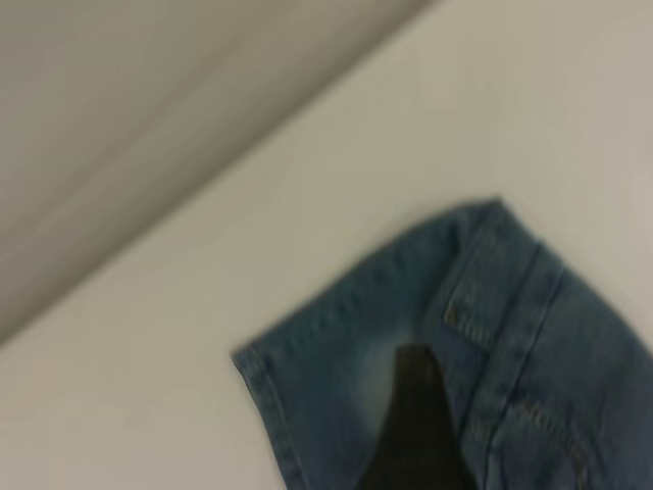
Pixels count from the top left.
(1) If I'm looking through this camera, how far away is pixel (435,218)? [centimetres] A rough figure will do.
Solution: 52 cm
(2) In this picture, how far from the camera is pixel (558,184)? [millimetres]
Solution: 549 mm
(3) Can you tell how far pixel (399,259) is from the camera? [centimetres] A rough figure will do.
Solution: 52 cm
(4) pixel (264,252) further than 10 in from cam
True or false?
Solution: true
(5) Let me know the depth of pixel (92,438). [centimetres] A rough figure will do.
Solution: 54 cm
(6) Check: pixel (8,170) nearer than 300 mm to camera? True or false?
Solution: false
